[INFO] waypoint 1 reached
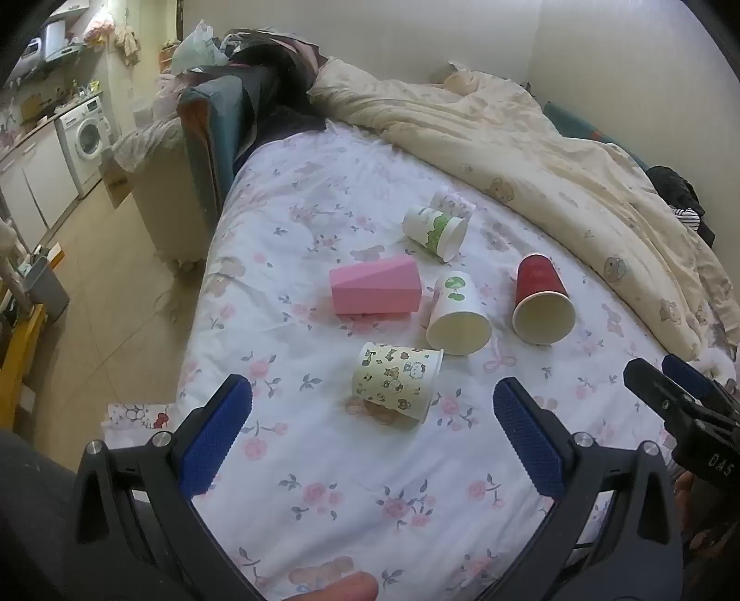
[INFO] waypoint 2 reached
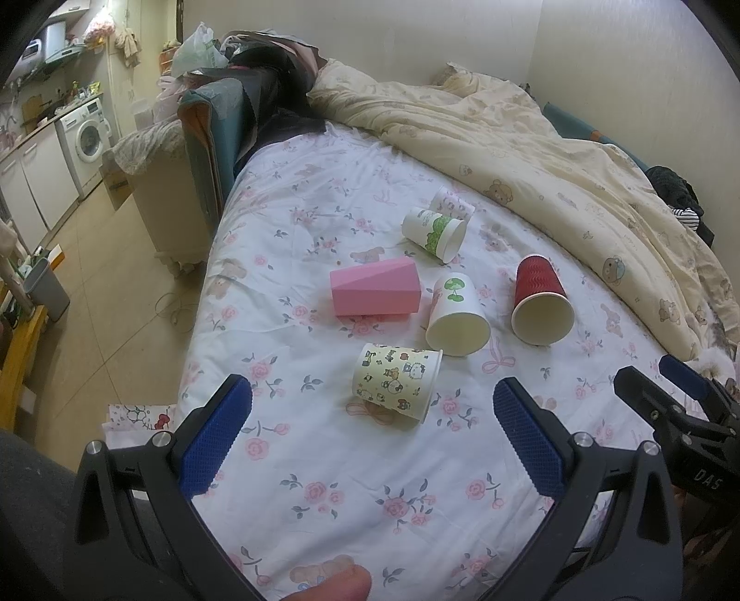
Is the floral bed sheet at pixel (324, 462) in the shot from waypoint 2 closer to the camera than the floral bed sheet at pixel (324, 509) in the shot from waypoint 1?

no

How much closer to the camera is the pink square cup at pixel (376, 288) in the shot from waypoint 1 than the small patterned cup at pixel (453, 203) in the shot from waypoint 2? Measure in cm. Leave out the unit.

14.9

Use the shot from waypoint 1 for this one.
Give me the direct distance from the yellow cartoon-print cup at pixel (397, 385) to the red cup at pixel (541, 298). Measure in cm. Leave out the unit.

20.6

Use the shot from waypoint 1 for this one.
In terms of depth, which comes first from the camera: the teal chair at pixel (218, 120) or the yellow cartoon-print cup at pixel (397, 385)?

yellow cartoon-print cup

